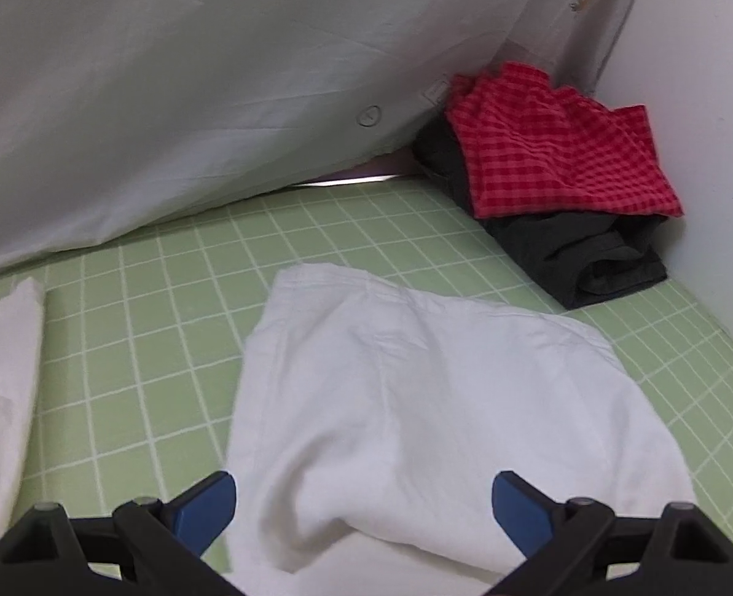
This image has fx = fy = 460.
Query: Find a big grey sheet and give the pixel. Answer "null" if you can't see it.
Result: (x=174, y=91)
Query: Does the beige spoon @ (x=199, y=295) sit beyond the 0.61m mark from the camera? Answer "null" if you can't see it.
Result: null
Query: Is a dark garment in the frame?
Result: Yes
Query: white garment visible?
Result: Yes
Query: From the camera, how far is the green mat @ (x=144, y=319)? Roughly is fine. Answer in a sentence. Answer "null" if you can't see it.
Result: The green mat @ (x=144, y=319) sits about 0.32m away.
